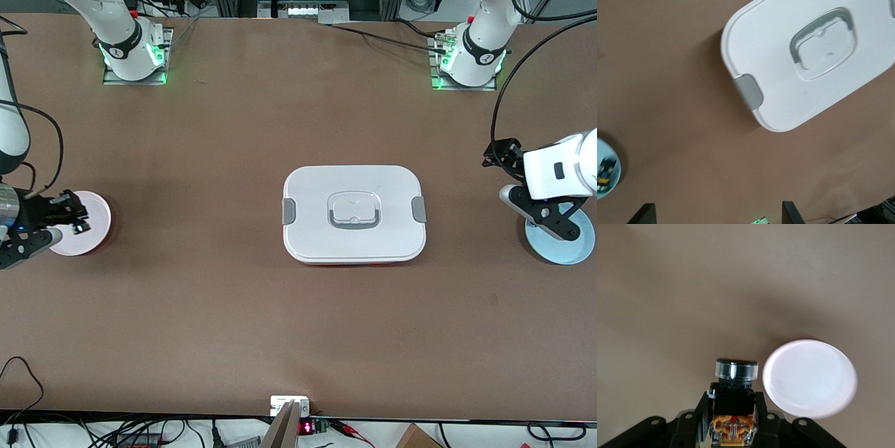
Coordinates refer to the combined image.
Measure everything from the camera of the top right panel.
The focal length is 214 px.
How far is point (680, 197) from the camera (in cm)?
60.3
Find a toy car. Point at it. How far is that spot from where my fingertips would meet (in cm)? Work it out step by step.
Where the fingertips would meet: at (720, 205), depth ≈ 16.4 cm
Toy car: at (605, 174), depth ≈ 48.5 cm
Forward = object depth − fingertip depth = 48.5 − 16.4 = 32.1 cm
Right of the fingertips ≈ -28.6 cm
Down from the fingertips ≈ 5.0 cm
Straight-line distance = √(forward² + right² + down²) = √(32.1² + (-28.6)² + 5.0²) = 43.3 cm
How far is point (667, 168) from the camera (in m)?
0.560
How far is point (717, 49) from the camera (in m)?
0.482
